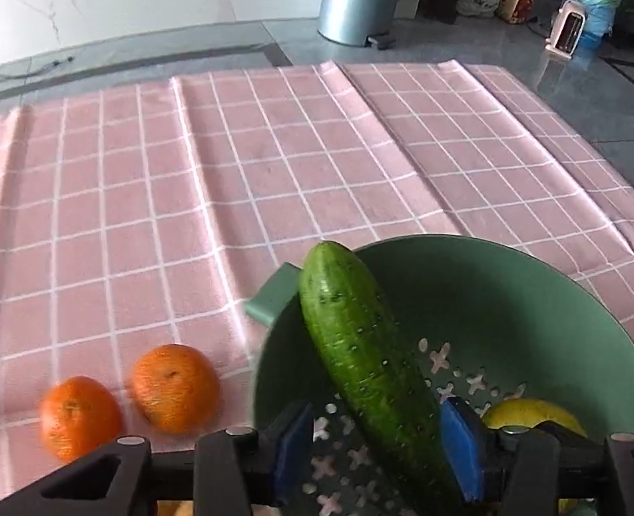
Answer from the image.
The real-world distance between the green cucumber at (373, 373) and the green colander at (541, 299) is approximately 117 millimetres.
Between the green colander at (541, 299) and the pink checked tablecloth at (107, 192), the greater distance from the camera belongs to the pink checked tablecloth.
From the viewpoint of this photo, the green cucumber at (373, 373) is 193 millimetres away.
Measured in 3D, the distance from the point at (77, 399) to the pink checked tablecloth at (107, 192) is 195 millimetres.
